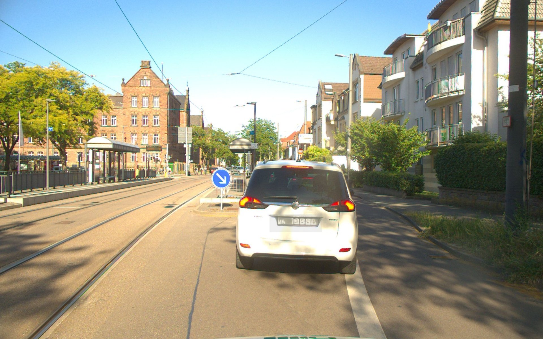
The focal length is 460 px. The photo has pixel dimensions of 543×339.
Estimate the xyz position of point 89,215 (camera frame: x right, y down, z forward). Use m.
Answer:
(-5.95, 1.48, 14.60)

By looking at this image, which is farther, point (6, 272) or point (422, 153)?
point (422, 153)

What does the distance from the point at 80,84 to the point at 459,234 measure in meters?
55.0

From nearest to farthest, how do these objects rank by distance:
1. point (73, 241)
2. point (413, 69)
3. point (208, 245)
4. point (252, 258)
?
point (252, 258), point (208, 245), point (73, 241), point (413, 69)

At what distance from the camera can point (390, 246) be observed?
948 cm

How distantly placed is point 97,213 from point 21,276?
8929 mm

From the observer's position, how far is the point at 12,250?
838 centimetres

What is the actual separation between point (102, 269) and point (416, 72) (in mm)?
31576

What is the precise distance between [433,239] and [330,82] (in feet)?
199

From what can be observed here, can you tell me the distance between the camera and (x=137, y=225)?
12.2 meters

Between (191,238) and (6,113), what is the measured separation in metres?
50.7

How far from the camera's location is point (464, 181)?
17115 millimetres

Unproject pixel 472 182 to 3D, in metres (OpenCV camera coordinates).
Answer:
(7.15, 0.57, 16.65)

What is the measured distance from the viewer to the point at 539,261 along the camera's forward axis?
252 inches

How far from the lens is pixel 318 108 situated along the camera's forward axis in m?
70.6

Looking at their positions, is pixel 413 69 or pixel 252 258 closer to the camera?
pixel 252 258

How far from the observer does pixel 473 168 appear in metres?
16.3

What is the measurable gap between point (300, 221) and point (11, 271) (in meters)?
4.33

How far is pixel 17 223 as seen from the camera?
12.5 meters

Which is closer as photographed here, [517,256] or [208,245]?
[517,256]

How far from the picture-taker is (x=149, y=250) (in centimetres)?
840

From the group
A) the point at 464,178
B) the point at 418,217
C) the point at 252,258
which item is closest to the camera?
the point at 252,258

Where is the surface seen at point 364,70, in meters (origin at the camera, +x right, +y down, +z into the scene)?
(9.73, -10.10, 50.22)
